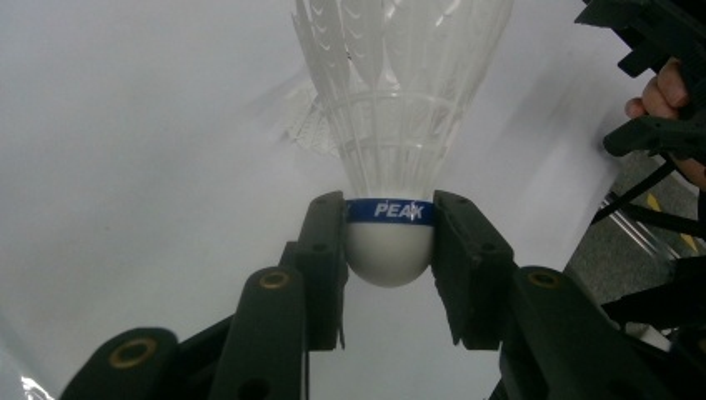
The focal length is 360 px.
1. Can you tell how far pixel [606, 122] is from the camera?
35.8 cm
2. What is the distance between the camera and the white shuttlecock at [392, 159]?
8.2 cm
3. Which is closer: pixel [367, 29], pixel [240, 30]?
pixel [367, 29]
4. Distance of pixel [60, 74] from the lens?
22.0 cm
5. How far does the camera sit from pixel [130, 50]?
23.7 cm
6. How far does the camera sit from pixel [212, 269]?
21.4 cm
